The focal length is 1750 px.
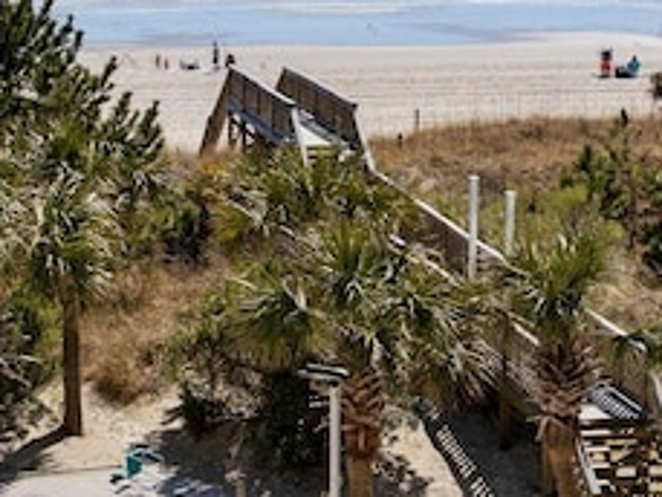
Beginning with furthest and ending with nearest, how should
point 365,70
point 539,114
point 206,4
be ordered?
point 206,4
point 365,70
point 539,114

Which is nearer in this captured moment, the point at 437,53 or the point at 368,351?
the point at 368,351

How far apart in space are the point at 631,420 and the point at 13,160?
28.9ft

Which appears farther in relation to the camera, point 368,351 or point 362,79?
point 362,79

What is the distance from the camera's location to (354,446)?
53.1 feet

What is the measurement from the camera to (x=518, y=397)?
2296 centimetres

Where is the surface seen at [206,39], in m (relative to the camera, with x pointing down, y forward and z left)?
(-7.92, 65.97, 4.67)

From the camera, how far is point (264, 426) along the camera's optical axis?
22.8 m

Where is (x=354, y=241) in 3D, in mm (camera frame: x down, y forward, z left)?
(-69, 15990, -203)

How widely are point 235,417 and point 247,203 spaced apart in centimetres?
373

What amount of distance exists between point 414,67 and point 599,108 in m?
8.97

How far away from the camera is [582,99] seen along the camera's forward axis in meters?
53.0

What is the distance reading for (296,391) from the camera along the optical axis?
22.5 metres

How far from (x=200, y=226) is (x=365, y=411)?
15.9 m

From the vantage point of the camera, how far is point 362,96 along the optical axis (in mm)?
52087

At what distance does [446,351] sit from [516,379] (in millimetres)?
6804

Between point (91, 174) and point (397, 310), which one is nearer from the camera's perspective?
point (397, 310)

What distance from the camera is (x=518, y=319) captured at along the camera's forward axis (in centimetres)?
1608

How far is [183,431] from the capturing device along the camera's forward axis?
24139 millimetres

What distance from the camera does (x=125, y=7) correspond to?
77.2 meters

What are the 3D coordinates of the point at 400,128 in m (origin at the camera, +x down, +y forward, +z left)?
(-3.13, 46.02, -1.80)

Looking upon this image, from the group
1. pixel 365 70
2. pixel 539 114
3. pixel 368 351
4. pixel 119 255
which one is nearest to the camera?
pixel 368 351

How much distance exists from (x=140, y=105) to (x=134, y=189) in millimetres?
25591
